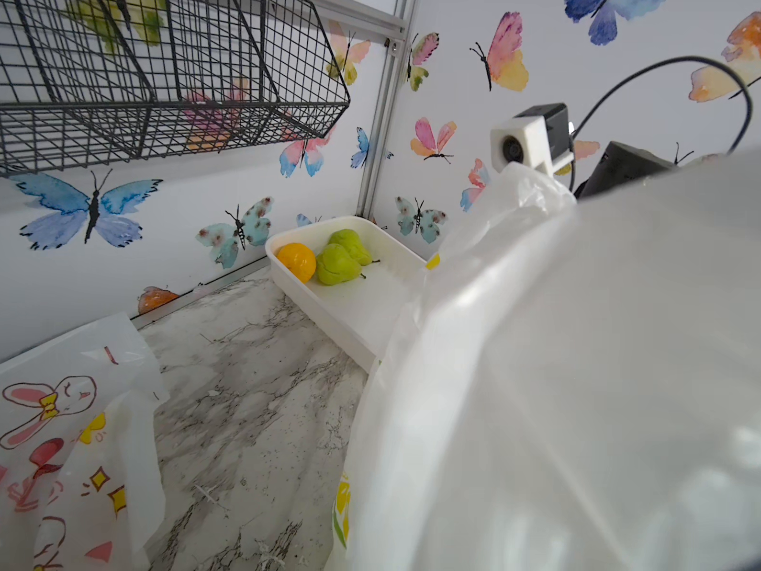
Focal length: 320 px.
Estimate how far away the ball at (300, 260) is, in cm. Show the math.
Actual size ≈ 6.5 cm
Edges: (285, 245), (313, 274)
Size in the image = √((313 − 285)² + (274 − 245)²) = 40 px
Depth = focal length × actual size ÷ size in the image = 320 × 6.5 ÷ 40 = 52.0 cm
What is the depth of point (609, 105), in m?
0.575
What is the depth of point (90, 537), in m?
0.245
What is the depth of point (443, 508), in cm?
13.3
